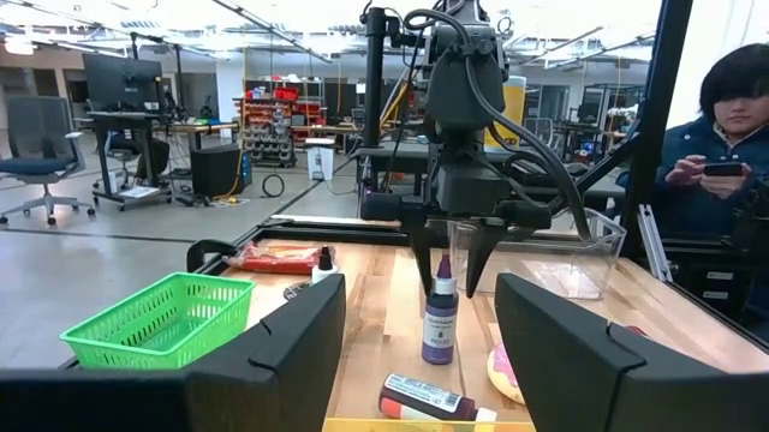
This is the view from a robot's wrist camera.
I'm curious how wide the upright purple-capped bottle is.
3.2 centimetres
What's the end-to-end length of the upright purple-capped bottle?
12.0 centimetres
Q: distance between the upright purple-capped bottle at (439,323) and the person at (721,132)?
105.2 centimetres
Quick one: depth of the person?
99.1 centimetres
